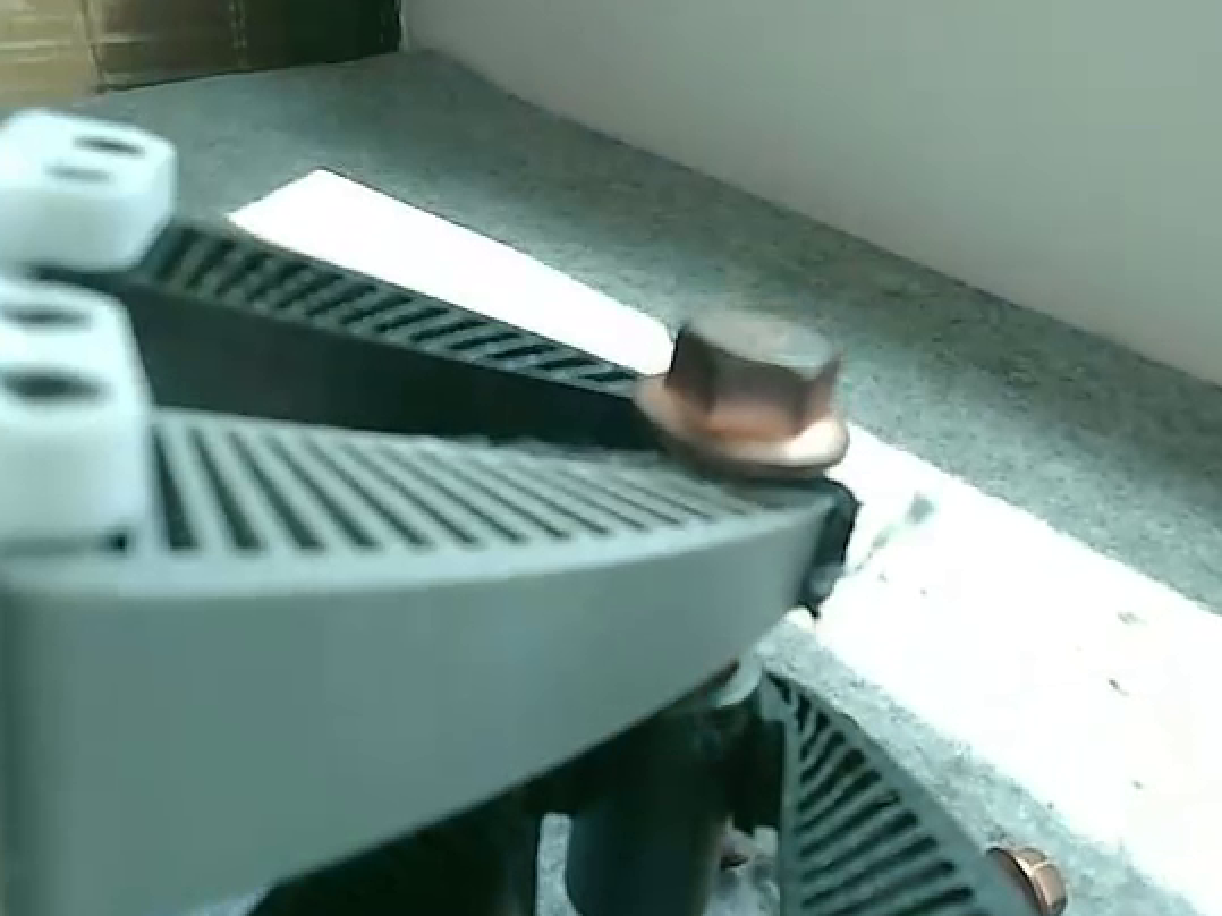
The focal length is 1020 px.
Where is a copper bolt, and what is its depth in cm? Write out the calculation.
Pixel: (742, 397)
Opposite edges: (638, 393), (830, 393)
Size in pixels = 830 - 638 = 192 px
Real size ≈ 1.9 cm
Distance from the camera = focal length × real size / size in pixels = 1020 × 1.9 / 192 = 10.1 cm
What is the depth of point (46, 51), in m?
0.56
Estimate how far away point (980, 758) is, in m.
0.26
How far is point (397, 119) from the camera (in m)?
0.59
